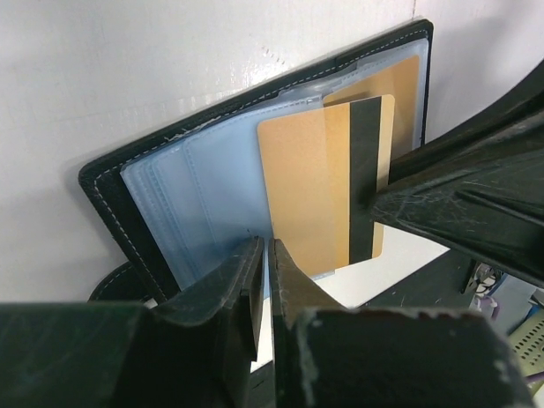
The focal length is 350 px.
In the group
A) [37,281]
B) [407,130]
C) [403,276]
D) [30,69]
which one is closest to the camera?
[30,69]

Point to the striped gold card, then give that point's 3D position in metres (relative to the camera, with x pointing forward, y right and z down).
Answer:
(315,191), at (0.143, 0.018, -0.005)

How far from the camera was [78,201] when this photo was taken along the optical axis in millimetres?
106

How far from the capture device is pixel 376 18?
0.452 feet

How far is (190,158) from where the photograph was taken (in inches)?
4.51

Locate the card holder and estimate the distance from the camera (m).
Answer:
(121, 191), 0.108 m

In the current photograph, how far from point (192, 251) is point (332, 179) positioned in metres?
0.06

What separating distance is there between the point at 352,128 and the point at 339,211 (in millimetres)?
38

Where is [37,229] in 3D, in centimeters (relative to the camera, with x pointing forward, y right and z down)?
(10.3, -7.0, 0.8)

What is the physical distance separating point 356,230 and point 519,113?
0.266 ft

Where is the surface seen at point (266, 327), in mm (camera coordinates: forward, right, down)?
(196, -3, 70)

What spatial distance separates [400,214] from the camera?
144 mm

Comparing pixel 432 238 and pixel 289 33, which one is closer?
pixel 289 33

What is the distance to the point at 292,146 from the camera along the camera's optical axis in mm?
130

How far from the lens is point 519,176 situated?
129 mm

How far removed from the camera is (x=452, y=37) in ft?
0.56

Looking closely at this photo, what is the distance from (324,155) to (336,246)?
0.158ft

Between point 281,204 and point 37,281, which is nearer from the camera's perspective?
point 37,281

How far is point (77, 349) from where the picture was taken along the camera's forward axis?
0.104 feet
